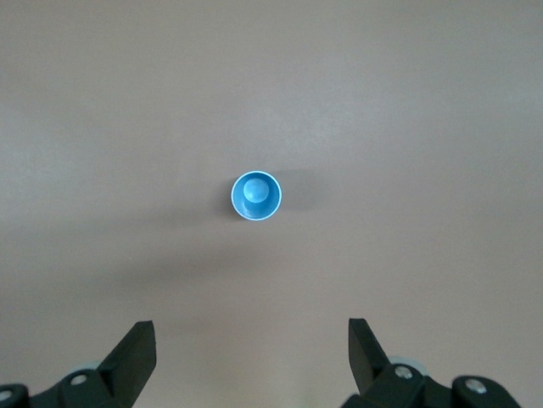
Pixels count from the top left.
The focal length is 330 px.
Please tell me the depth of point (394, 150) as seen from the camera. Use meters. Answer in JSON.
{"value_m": 0.61}
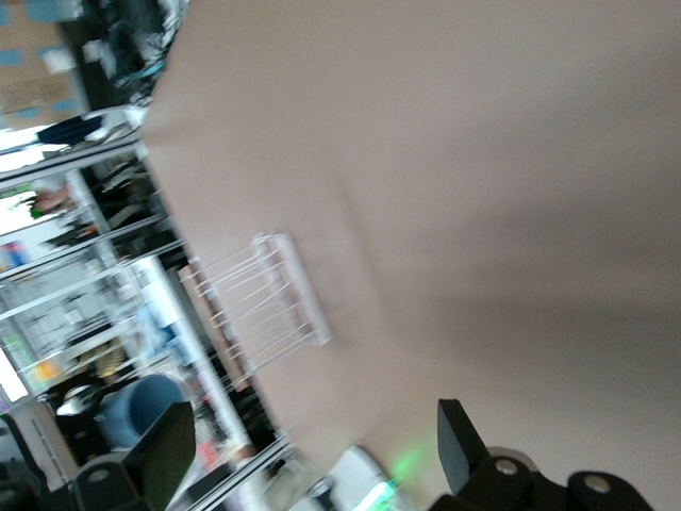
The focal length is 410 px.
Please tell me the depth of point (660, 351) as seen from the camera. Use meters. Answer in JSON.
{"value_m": 0.32}
